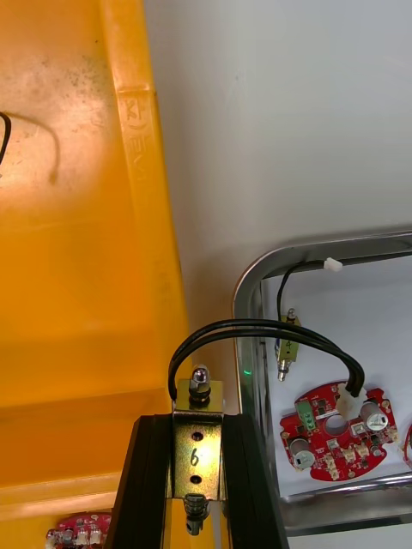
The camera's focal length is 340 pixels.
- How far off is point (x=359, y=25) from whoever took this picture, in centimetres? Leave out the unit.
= 18.9
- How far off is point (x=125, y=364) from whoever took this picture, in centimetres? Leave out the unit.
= 25.0
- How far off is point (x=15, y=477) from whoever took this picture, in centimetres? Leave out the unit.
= 20.1
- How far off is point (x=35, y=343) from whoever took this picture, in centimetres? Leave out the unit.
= 24.0
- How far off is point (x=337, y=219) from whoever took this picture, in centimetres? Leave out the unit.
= 22.5
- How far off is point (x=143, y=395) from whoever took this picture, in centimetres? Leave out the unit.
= 25.3
